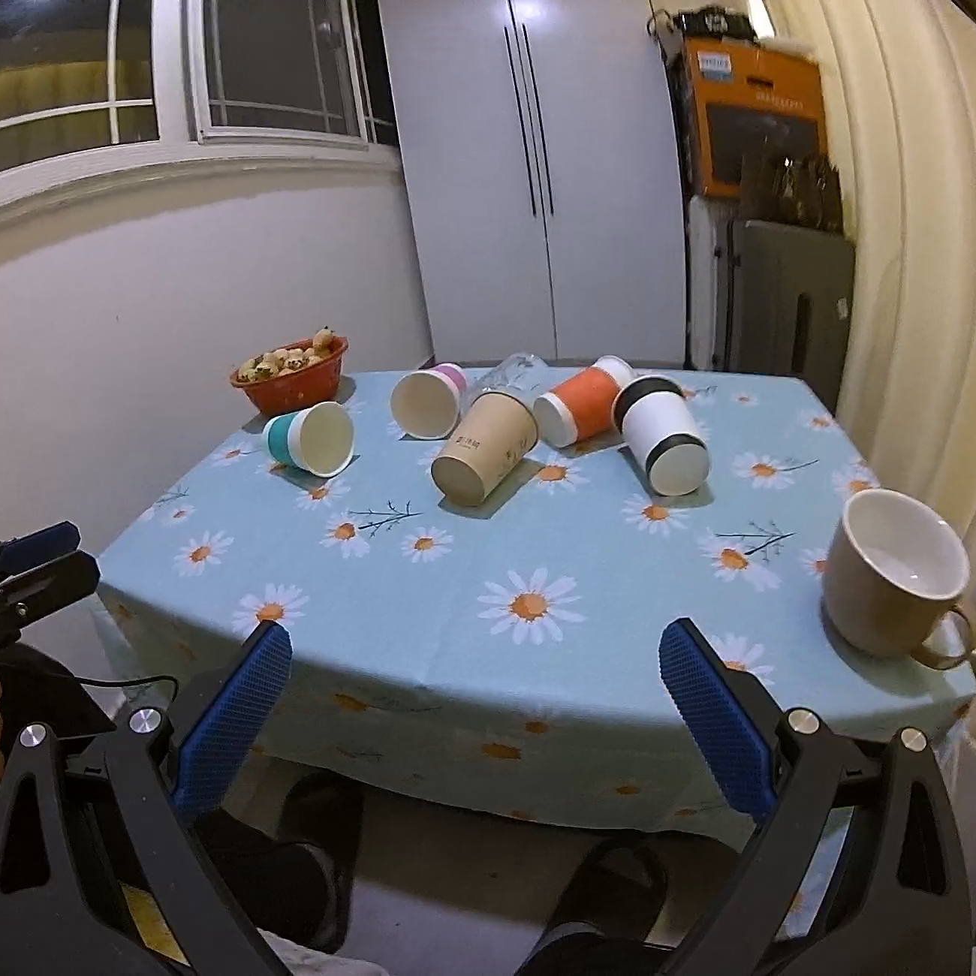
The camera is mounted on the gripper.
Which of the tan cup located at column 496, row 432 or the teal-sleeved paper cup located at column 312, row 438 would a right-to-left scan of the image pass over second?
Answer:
The teal-sleeved paper cup.
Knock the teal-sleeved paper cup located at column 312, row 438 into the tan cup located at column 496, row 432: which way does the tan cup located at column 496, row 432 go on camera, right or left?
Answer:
Right.
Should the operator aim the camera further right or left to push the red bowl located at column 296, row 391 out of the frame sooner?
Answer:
Right.
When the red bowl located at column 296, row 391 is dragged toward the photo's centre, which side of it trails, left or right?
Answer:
Left.
